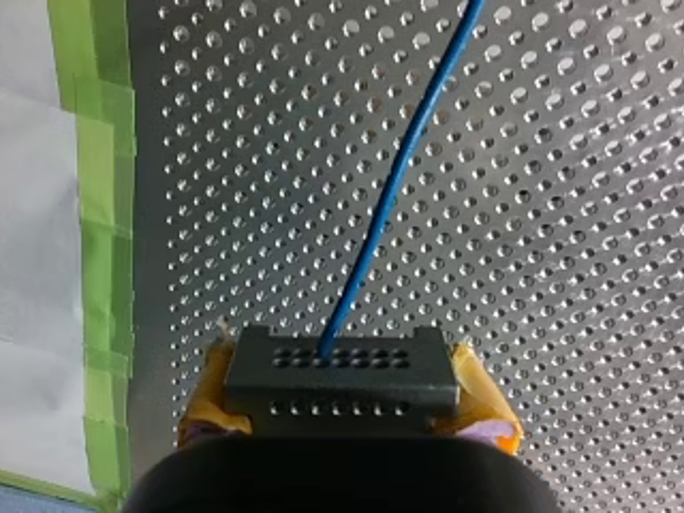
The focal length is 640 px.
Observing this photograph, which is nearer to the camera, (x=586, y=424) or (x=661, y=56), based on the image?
(x=661, y=56)

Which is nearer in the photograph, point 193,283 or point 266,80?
point 266,80

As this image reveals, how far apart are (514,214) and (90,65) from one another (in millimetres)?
282

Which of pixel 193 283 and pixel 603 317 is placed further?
pixel 193 283

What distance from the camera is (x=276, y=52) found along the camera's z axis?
1.254 feet

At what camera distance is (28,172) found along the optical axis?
1.514 feet

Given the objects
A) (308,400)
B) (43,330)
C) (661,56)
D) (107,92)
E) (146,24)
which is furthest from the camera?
(43,330)

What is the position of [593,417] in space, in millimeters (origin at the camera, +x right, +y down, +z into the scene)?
(190, 123, 490)

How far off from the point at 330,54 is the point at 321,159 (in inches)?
2.59

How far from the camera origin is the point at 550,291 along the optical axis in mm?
436

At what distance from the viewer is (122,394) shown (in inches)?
22.47

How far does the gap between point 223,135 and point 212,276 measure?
0.376 ft

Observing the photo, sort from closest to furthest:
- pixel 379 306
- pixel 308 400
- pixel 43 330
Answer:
1. pixel 308 400
2. pixel 379 306
3. pixel 43 330

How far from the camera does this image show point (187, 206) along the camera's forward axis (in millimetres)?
450

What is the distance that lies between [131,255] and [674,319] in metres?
0.385

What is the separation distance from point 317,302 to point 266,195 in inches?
3.64

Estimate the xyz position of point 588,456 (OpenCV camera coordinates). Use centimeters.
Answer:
(19.7, 16.0, 51.5)

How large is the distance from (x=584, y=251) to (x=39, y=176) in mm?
379

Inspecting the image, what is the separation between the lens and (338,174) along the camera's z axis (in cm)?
41.7

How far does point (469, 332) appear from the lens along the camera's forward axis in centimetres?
46.6

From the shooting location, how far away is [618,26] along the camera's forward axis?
343 millimetres

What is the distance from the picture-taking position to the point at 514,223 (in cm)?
41.8

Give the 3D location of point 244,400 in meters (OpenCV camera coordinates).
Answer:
(-0.017, 0.026, 0.115)
